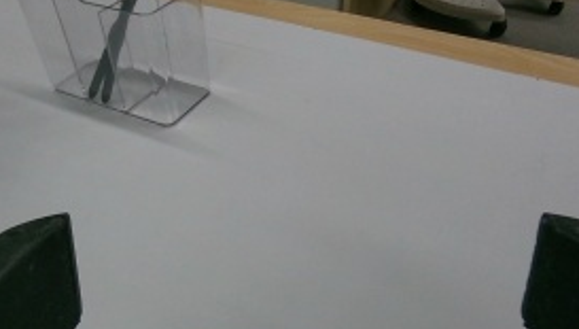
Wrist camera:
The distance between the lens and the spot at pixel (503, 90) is 38.3 centimetres.
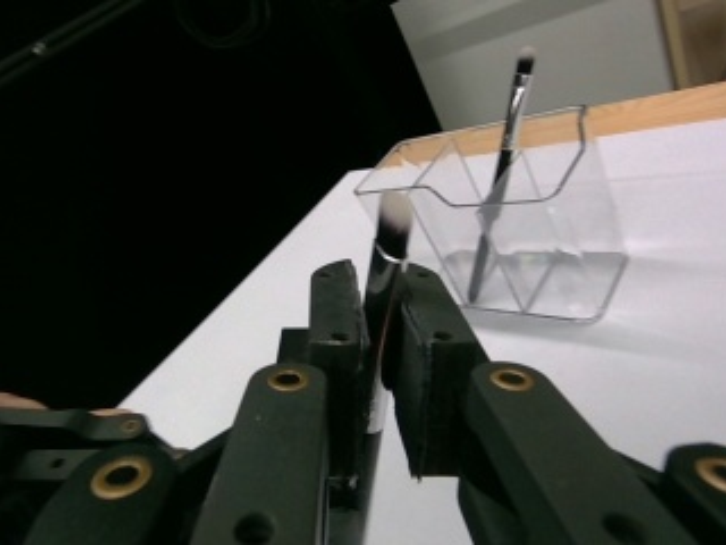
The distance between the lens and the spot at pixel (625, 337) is 26.2 centimetres.
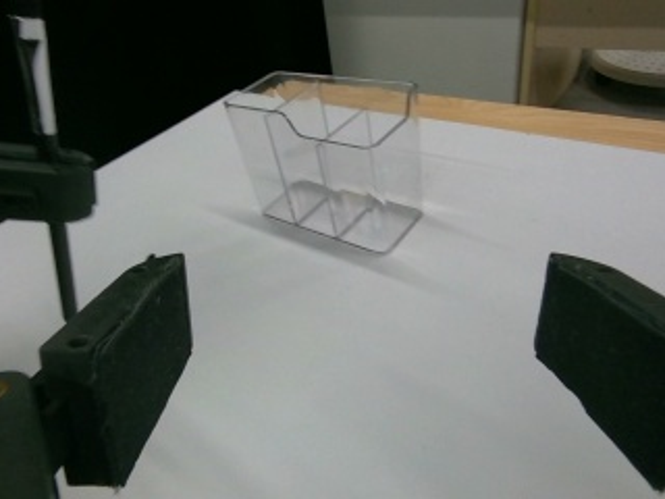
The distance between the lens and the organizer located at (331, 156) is 28.6 centimetres.
